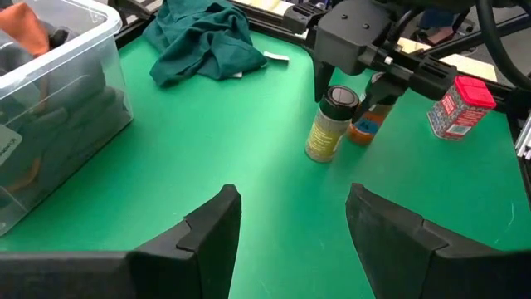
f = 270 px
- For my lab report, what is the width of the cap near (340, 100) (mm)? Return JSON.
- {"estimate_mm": 40}
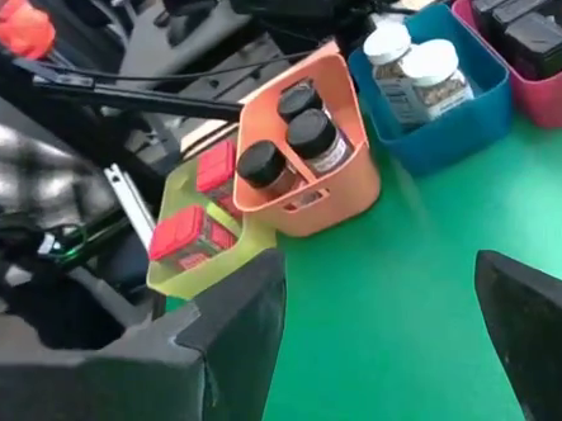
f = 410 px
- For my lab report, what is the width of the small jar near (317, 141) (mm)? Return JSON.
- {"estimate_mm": 42}
